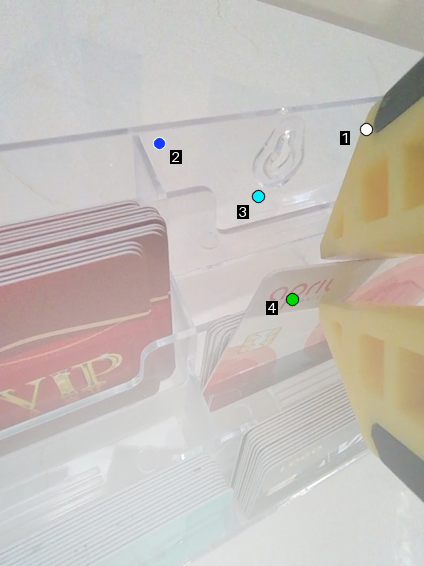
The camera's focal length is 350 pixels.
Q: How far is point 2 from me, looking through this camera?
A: 22.8 cm
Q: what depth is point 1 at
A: 6.7 cm
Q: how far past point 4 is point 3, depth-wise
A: 13.5 cm
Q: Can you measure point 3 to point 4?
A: 14.8 cm
